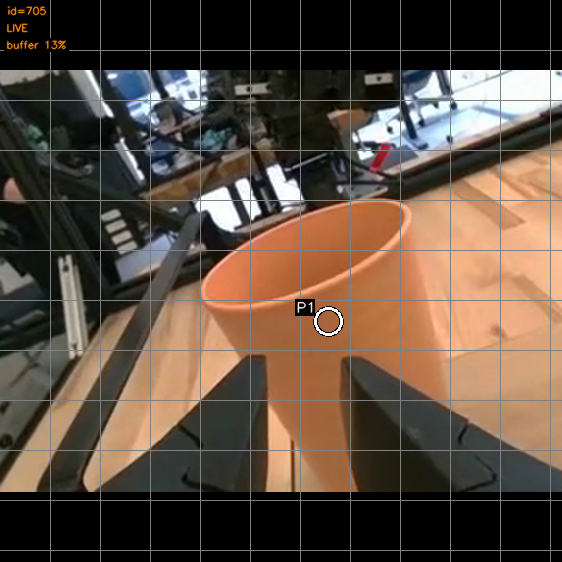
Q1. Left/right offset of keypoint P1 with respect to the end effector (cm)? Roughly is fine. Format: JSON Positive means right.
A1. {"right_cm": 1}

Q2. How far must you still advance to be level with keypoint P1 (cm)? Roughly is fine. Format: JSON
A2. {"estimate_cm": 7}

